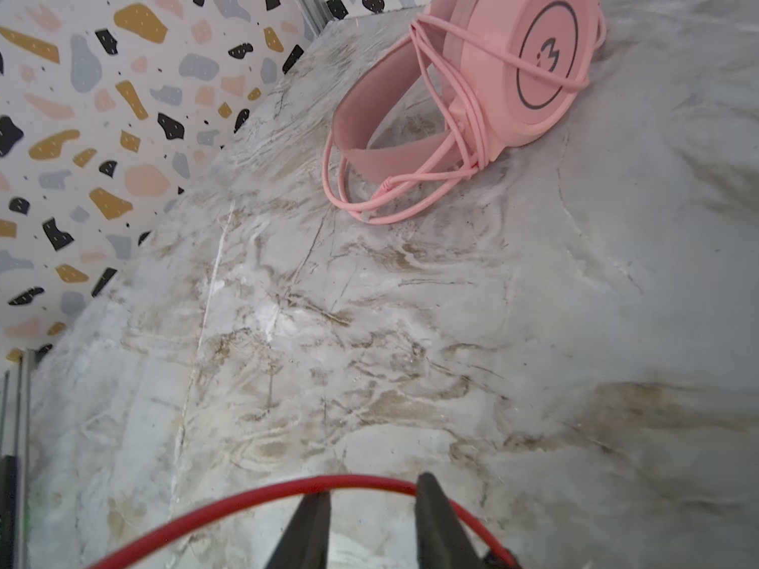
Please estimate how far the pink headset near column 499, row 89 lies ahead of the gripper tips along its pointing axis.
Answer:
about 6.8 in
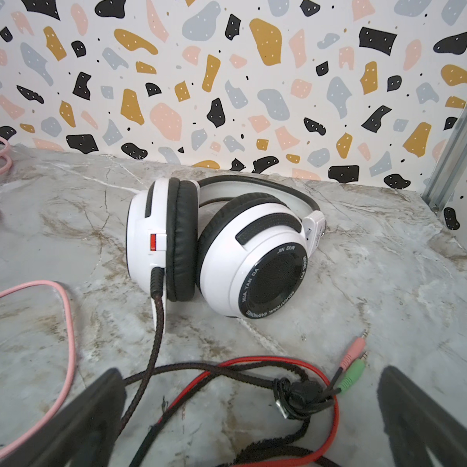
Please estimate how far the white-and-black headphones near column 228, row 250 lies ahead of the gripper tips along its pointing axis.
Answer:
about 3.6 in
